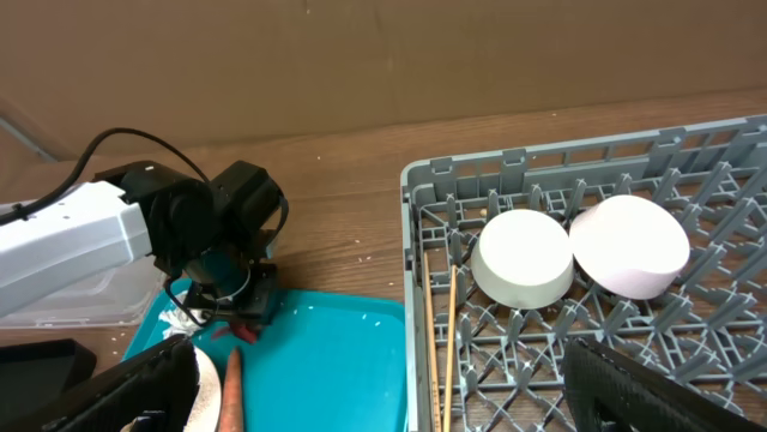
In the left-right direction, how far is the small white bowl at (523, 252) from the fingers? Round it. Answer: 0.16 meters to the right
if the hand moves 0.51 meters straight ahead, does it still fall short of the small white bowl at (523, 252)
True or false? Answer: False
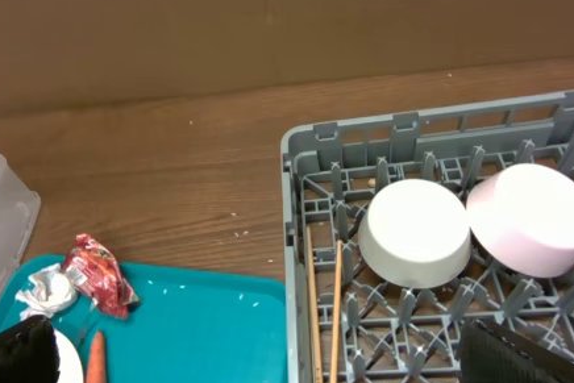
In the left-right direction, how far is the small white bowl at (415, 229) from the fingers? Round it. Answer: 0.15 meters to the right
if the hand moves 0.1 meters straight ahead, does it still fall short of the small white bowl at (415, 229)
True or false? Answer: True
